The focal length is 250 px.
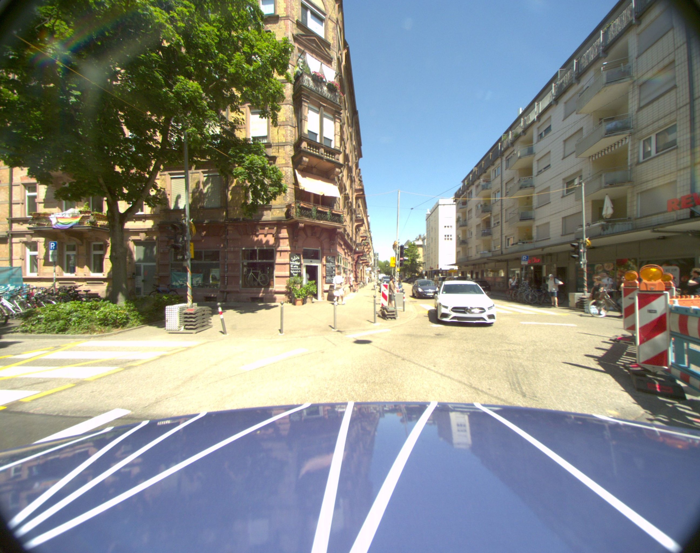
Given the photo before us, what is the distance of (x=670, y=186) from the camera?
11.1 meters

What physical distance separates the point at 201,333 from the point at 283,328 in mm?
2468

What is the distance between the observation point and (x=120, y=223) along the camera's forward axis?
45.5 feet

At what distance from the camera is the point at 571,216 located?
16699 millimetres

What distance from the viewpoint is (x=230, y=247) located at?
43.3 ft

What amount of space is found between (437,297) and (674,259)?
11.5 meters

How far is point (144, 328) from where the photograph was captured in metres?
8.28

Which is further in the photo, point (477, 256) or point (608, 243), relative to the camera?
point (477, 256)

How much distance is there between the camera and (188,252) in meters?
13.4

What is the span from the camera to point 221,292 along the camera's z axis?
13106 millimetres

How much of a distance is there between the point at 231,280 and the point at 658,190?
21494 mm

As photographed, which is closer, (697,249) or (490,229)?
(697,249)

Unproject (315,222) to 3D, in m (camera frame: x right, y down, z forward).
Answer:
(-1.93, -3.00, 13.10)

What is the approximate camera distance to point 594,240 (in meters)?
13.0

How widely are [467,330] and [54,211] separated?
21600mm

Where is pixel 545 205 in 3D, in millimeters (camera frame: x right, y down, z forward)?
(15069, -5690, 19043)

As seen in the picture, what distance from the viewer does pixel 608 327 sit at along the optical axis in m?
8.67

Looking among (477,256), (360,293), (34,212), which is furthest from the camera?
(477,256)

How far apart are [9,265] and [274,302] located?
670 inches

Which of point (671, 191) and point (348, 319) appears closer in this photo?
point (348, 319)

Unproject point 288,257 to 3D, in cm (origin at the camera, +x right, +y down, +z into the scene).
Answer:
(-334, -114, 1310)

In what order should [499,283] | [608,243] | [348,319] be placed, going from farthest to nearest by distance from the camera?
[499,283]
[608,243]
[348,319]

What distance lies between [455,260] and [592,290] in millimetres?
27397
